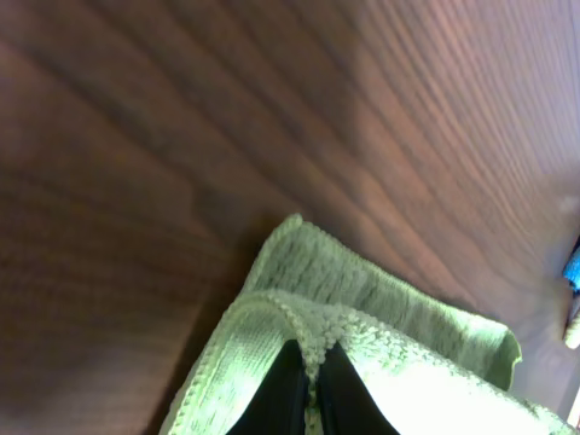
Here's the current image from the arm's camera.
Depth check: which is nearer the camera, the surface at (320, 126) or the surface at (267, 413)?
surface at (267, 413)
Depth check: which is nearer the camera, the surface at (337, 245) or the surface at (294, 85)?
surface at (294, 85)
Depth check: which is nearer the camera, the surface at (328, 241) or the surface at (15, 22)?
surface at (15, 22)
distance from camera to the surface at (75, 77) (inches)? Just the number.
3.0
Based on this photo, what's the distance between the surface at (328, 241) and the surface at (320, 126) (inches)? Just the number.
1.5
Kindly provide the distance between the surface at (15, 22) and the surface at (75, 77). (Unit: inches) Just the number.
0.5
